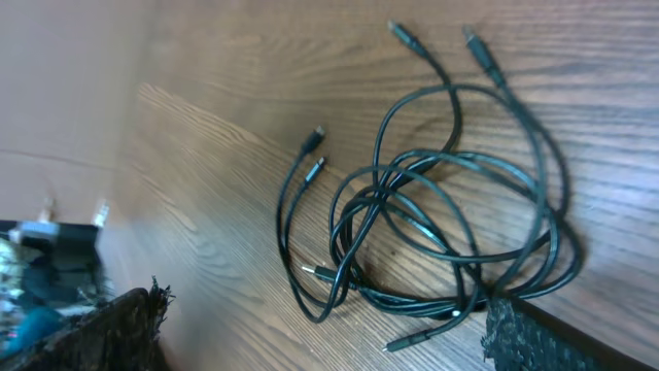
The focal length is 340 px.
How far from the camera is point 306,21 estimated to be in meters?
0.382

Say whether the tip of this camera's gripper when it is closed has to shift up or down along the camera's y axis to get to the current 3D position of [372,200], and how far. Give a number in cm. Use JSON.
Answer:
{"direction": "up", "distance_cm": 2.3}

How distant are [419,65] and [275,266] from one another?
0.243 metres

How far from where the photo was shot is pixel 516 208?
210 millimetres

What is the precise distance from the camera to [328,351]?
0.966 feet

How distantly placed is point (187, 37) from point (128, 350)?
66.0 centimetres

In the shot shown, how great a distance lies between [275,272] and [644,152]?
0.309 metres

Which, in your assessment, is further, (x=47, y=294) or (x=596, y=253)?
(x=47, y=294)

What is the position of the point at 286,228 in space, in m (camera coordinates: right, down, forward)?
(-0.042, 0.047, 0.352)

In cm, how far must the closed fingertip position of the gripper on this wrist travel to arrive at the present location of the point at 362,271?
18.8

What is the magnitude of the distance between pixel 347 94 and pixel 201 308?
1.129ft

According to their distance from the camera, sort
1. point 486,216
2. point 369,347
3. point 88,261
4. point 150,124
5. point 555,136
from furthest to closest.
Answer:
point 88,261 → point 150,124 → point 369,347 → point 486,216 → point 555,136

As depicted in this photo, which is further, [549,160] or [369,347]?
[369,347]

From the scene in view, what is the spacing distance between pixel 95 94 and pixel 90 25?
142 millimetres

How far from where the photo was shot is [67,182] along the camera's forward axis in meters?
0.760

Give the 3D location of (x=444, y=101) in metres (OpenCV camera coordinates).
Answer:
(0.089, -0.062, 0.254)

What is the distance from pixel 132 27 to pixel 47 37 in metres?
0.157

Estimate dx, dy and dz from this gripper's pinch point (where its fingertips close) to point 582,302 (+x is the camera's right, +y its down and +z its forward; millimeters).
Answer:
(140, 30, 86)

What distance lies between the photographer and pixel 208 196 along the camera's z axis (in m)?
0.481

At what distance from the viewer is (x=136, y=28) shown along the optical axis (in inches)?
29.47

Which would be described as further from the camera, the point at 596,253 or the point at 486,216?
the point at 486,216

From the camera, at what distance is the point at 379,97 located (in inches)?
11.64

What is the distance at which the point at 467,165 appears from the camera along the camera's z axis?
0.735ft

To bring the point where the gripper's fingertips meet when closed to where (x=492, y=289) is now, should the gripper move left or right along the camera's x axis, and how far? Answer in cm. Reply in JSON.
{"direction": "right", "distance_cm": 10.5}

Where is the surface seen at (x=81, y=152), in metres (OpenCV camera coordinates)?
(-0.562, -0.073, 0.760)

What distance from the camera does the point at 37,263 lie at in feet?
8.662

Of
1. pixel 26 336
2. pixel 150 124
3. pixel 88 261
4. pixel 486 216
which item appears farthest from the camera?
pixel 88 261
